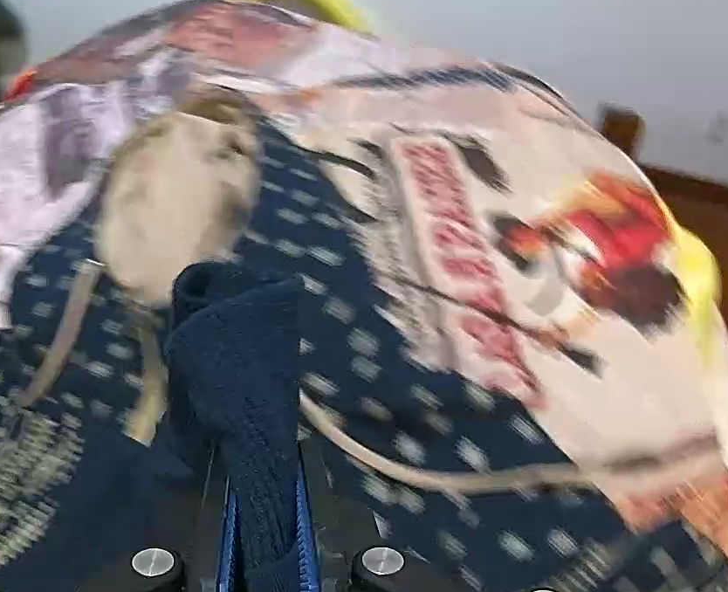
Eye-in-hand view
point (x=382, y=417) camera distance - 26 centimeters
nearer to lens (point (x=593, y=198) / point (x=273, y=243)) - point (x=273, y=243)
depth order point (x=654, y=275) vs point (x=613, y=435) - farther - point (x=654, y=275)
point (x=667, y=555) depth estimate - 18 centimeters
